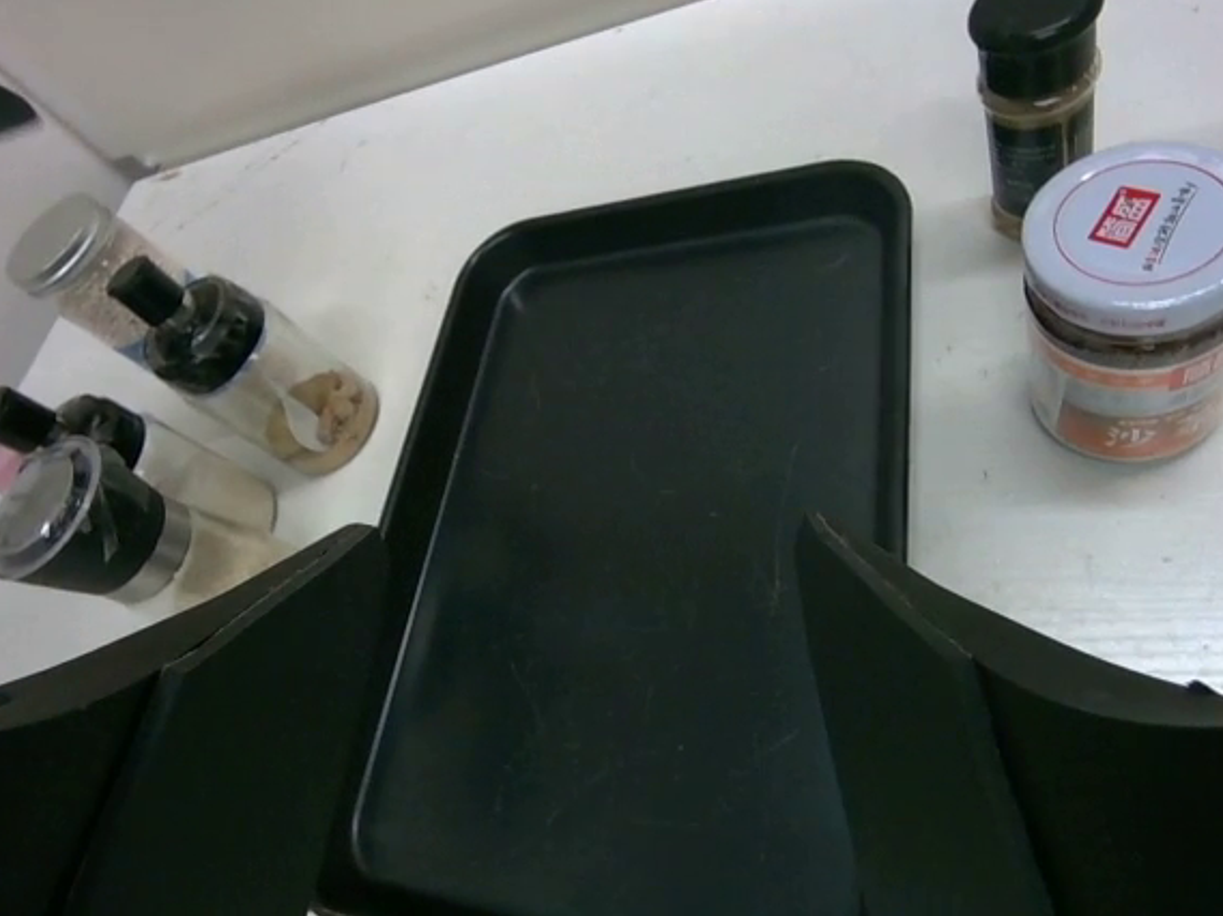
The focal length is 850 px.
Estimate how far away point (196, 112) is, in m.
0.77
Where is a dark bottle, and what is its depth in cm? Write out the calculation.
Position in the image: (1030, 24)
Opposite edges: (981, 95), (1092, 102)
Size in pixels = √((1092 − 981)² + (102 − 95)²) = 111 px
Actual size ≈ 3.7 cm
Distance from the camera = focal length × actual size ÷ size in pixels = 850 × 3.7 ÷ 111 = 28.3 cm
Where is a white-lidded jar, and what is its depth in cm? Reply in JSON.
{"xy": [1150, 237], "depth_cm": 23.1}
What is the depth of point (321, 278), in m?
0.57
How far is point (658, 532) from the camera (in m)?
0.36
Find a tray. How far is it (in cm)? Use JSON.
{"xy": [667, 377], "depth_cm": 40.2}
